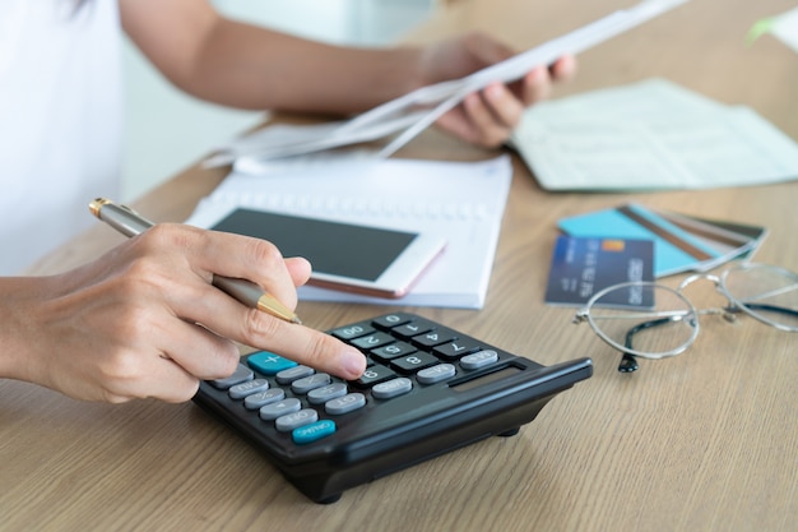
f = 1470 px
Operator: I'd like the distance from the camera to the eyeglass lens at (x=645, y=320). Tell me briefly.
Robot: It's 83.6 cm away.
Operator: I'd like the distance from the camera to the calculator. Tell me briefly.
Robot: It's 70.8 cm away.
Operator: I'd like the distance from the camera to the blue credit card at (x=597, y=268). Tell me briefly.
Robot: It's 89.6 cm away.
